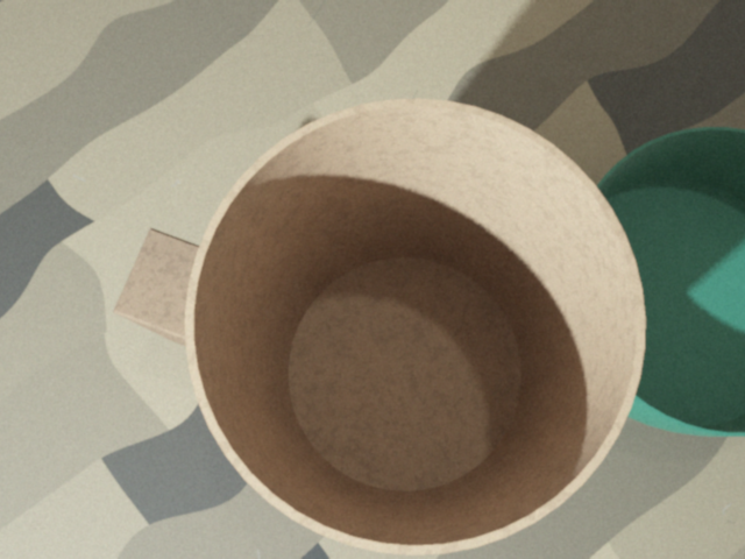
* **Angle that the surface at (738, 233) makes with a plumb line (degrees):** 90°
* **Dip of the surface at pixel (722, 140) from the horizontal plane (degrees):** 90°
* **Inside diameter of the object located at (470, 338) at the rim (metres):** 0.10 m
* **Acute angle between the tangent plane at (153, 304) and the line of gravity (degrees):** 90°
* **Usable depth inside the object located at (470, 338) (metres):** 0.15 m
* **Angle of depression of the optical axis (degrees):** 79°
